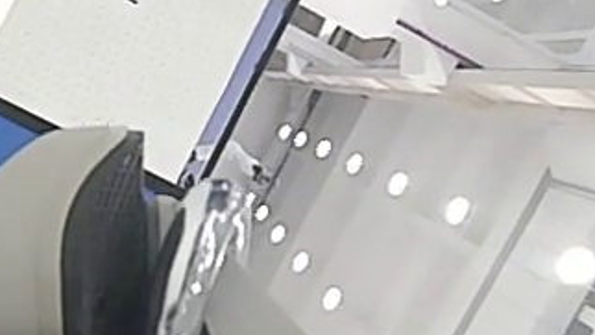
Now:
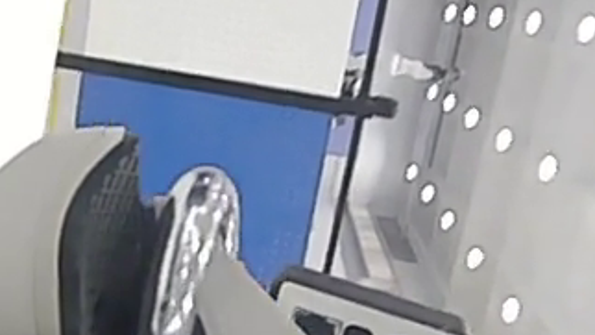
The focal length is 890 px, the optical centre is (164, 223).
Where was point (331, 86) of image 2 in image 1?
[172, 167]
